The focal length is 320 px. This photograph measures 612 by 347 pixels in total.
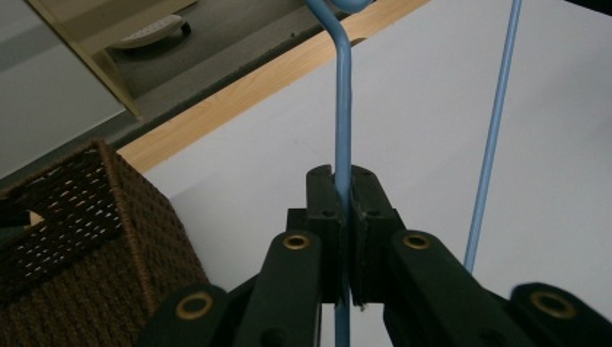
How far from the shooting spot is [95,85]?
3.976 ft

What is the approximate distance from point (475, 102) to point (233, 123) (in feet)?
1.007

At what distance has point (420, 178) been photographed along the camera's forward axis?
0.336 meters

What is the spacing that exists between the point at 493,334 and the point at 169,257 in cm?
25.7

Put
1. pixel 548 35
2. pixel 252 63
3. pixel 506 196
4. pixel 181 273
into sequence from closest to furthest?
pixel 181 273 → pixel 506 196 → pixel 548 35 → pixel 252 63

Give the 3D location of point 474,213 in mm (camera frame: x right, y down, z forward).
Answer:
(162, 39, 304)

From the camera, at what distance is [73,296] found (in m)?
0.334

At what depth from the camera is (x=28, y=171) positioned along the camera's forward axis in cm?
125.5

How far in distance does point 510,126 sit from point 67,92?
1.410 meters

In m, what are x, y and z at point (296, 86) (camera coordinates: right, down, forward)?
(-0.013, -0.123, 0.448)

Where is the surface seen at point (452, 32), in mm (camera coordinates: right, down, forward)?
(208, -200, 446)

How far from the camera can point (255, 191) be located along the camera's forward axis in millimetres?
368

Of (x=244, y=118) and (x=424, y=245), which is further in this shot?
(x=244, y=118)

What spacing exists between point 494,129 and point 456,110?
4.8 cm

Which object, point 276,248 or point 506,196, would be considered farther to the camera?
point 506,196

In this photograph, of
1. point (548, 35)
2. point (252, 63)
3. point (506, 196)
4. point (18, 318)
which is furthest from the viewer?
point (252, 63)

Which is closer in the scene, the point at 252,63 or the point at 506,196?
the point at 506,196

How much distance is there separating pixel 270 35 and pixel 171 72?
1.652 ft

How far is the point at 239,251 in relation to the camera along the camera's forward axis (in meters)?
0.332

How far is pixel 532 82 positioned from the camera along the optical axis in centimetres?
37.3

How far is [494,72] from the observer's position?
15.46 inches

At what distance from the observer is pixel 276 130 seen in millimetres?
412

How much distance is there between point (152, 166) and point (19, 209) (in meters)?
0.167
